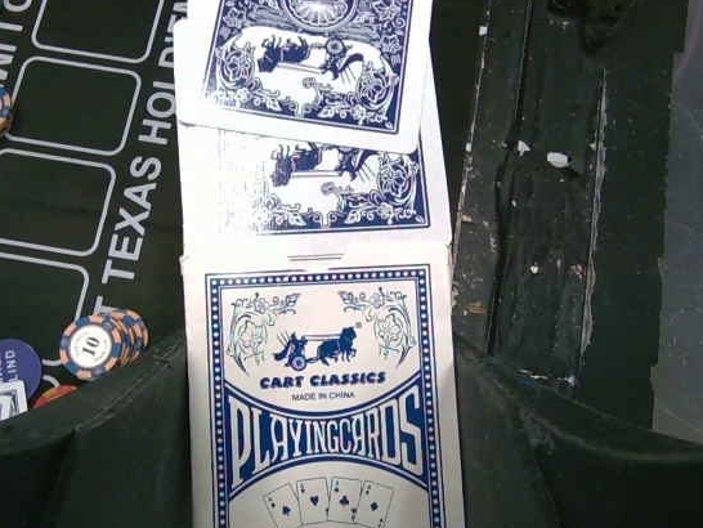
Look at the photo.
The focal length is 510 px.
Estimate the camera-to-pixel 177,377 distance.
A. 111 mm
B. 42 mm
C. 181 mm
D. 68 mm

A

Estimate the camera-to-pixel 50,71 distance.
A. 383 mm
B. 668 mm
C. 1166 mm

A

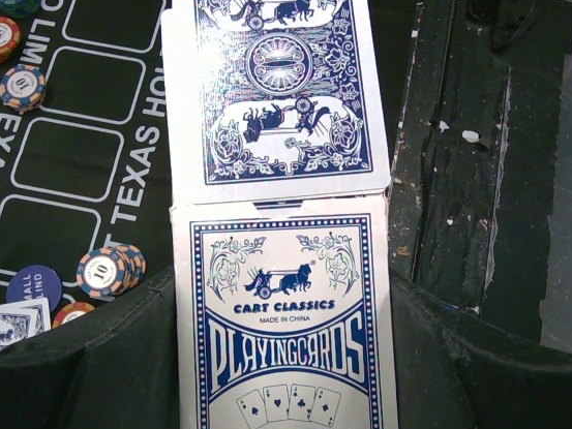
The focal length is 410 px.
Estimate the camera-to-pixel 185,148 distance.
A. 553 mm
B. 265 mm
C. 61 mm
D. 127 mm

D

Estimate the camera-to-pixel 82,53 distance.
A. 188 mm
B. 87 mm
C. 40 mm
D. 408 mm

D

